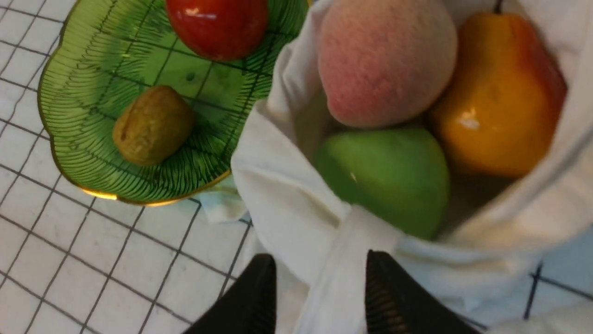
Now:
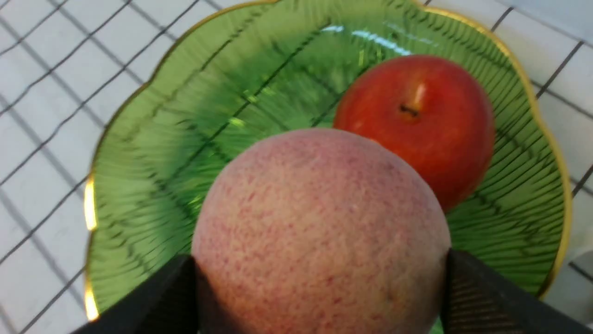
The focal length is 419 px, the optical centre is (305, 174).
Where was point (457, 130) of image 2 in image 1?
out of view
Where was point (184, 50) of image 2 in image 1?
[76, 19]
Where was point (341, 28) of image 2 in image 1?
out of view
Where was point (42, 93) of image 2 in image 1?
out of view
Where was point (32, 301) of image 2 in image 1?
[33, 210]
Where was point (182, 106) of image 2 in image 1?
[88, 56]
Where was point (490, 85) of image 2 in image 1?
out of view
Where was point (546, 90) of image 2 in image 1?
out of view
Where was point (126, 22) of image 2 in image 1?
[42, 27]
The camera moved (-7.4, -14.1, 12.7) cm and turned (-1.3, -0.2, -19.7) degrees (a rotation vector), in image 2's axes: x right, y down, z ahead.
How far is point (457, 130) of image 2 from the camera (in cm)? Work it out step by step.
Match in image 1: out of view, so can't triangulate
Estimated depth ~ 18.3 cm
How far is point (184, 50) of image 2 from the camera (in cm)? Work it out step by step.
Match in image 1: (76, 19)
Lens distortion: small
Corrected for the turn = (76, 19) rotated by (1.3, 0.2, 19.7) degrees = (143, -60)
Shift in y = -60 - 50 = -110 px
Pixels from centre = -60 - 174 = -234 px
Depth = (focal length * move down - pixels from centre * move ahead) / shift = (419 * (-14.1) - (-234) * 12.7) / (-110) = (-5907.9 - (-2971.8)) / (-110) = -2936.1 / (-110) = 26.7 cm
